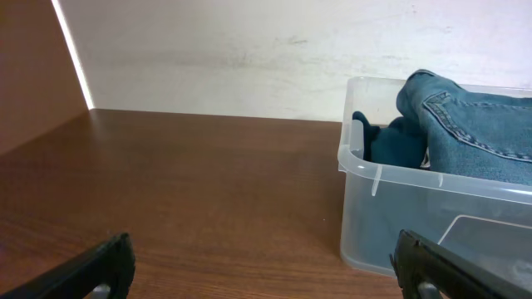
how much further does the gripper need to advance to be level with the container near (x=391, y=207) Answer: 10.8cm
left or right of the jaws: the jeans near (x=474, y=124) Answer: right
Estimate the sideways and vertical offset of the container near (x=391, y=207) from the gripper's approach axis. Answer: right by 10.3cm; down by 6.7cm
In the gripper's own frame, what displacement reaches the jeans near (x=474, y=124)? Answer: right by 21.1cm; down by 2.4cm; forward by 18.5cm
